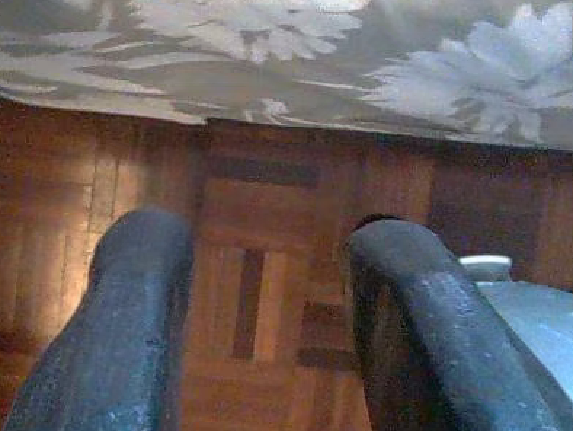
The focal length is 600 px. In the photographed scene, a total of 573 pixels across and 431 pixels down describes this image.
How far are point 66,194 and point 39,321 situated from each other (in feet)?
0.504

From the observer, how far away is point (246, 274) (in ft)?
2.198

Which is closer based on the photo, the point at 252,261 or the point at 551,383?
the point at 551,383

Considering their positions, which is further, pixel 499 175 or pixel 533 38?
pixel 499 175

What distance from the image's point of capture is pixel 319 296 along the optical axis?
678 mm

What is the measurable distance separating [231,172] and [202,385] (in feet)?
0.822

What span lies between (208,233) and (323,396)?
23.5 cm

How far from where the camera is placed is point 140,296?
68 mm

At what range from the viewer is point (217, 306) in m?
0.671

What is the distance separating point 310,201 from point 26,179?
32.5 cm

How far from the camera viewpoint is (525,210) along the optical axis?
2.246 feet

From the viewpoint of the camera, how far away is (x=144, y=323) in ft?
0.209

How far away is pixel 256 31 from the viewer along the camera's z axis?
0.292 m

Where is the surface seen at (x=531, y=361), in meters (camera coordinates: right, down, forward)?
(0.027, 0.016, 0.067)

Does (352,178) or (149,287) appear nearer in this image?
(149,287)

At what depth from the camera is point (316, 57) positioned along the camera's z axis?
0.320 m

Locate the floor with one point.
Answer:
(237,227)

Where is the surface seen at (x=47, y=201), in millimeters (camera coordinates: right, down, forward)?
(-275, -16, 646)
